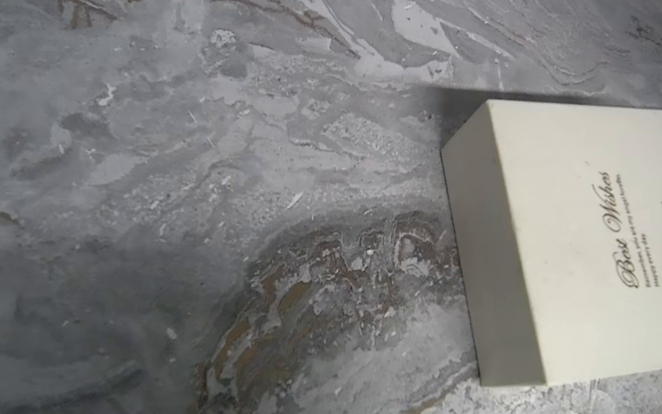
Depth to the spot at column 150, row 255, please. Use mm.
153mm.

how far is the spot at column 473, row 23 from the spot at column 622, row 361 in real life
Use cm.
approx 15.4cm

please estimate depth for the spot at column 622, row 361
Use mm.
Depth: 142mm.

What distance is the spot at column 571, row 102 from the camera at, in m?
It's 0.226m away.

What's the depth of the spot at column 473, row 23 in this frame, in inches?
8.9in from the camera.

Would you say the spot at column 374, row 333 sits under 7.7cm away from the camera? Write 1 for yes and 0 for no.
0

